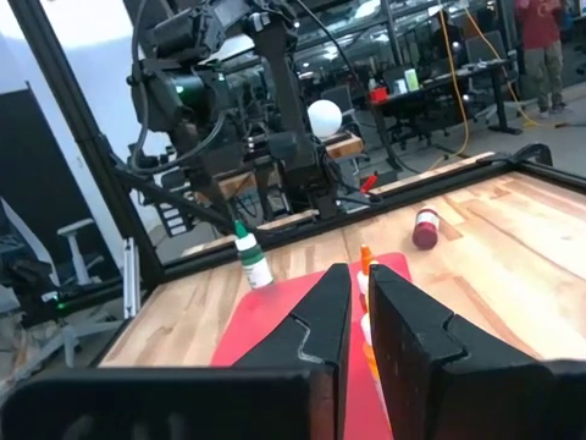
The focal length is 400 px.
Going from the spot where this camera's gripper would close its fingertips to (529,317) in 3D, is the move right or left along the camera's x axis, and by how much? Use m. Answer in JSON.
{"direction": "right", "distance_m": 0.201}

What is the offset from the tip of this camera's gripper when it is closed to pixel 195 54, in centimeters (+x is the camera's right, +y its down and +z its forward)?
(-13.3, -21.2, 36.6)

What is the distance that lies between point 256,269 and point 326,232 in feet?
0.762

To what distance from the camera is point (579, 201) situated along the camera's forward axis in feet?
1.710

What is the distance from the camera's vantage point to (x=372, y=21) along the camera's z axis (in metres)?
4.478

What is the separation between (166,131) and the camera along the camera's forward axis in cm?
46.6

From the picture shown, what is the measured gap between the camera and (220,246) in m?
0.846

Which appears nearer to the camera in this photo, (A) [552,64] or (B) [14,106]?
(B) [14,106]

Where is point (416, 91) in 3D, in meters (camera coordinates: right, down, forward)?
(1.324, -1.372, 4.116)

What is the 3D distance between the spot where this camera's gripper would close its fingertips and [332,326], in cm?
4.0

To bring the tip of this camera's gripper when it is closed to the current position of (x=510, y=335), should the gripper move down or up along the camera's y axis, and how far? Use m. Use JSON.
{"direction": "down", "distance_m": 0.086}

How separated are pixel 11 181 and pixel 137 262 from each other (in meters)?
2.845

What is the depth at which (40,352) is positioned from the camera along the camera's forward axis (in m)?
2.761

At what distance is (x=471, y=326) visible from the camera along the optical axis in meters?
0.069

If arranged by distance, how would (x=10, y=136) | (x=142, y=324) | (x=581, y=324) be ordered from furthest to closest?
(x=10, y=136), (x=142, y=324), (x=581, y=324)

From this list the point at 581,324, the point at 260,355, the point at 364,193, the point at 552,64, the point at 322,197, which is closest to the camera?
the point at 260,355

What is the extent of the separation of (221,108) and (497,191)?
477mm

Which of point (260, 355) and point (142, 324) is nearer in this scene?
point (260, 355)

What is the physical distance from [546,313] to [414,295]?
343 mm

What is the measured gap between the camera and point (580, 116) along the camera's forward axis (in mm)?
3948

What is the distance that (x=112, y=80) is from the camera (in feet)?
11.662

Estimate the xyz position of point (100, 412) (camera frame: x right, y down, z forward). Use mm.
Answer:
(-17, 18, 38)

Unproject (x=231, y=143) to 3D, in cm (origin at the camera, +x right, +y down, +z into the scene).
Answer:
(-7.1, -9.0, 47.5)

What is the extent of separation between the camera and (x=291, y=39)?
69.8 centimetres

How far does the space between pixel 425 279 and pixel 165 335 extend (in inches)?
14.68

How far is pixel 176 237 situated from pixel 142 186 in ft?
4.510

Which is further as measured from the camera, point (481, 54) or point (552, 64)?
point (481, 54)
